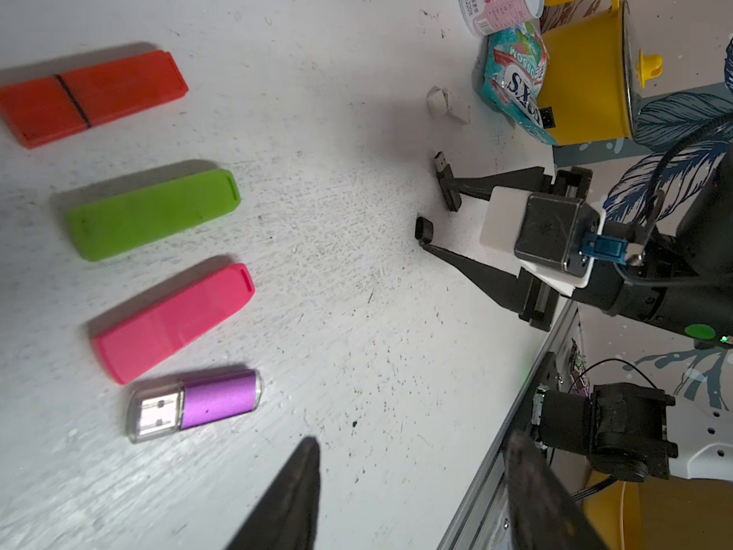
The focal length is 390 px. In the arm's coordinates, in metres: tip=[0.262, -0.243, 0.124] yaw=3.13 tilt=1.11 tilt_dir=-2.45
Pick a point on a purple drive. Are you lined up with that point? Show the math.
Purple drive: pixel (219, 400)
Going straight down, the gripper lands at: (196, 393)
Error right in the picture ≈ 0.009 m
Error up in the picture ≈ -0.005 m
Picture right, in the arm's axes = (cos(yaw), sin(yaw)) = (cos(3.13), sin(3.13)) = (-1.000, 0.012)
Picture up, in the arm's axes = (-sin(yaw), cos(yaw)) = (-0.012, -1.000)
Move = error right * picture right + error up * picture up = 0.009 * (-1.000, 0.012) + (-0.005) * (-0.012, -1.000) = (-0.009, 0.005) m
Target = tip + move = (0.262, -0.243) + (-0.009, 0.005) = (0.253, -0.238) m
Distance to move = sqrt((-0.009)^2 + 0.005^2) = 0.010 m
Lined up (within 0.02 m)? 0.010 < 0.02, so yes
